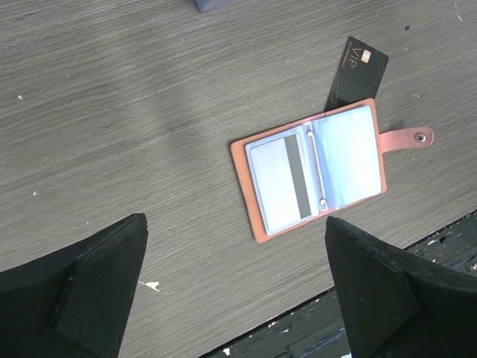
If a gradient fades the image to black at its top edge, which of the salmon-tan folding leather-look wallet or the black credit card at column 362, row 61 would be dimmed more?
the black credit card
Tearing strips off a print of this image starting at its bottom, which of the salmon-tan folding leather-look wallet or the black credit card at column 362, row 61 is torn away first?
the salmon-tan folding leather-look wallet
